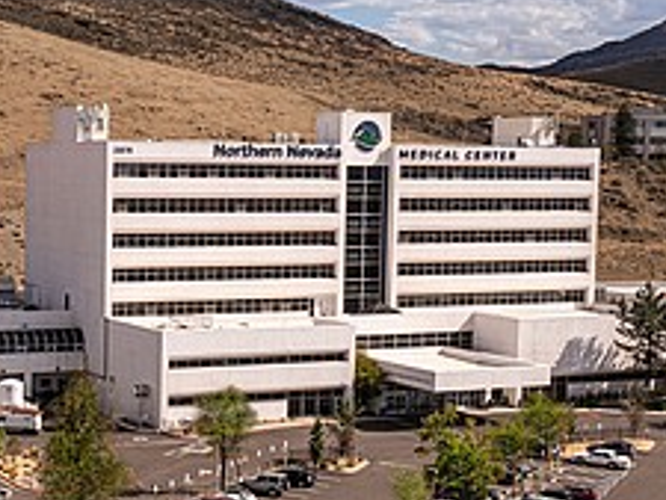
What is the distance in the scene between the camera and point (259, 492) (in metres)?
77.1

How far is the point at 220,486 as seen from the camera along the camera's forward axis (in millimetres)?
78006

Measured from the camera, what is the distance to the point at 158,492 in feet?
252

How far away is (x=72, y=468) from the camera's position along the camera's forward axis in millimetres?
64261

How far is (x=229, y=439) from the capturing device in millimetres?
76382

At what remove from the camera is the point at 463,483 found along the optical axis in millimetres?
69998

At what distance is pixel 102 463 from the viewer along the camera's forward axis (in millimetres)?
64807

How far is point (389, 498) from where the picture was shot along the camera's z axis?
254 ft

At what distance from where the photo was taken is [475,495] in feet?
230
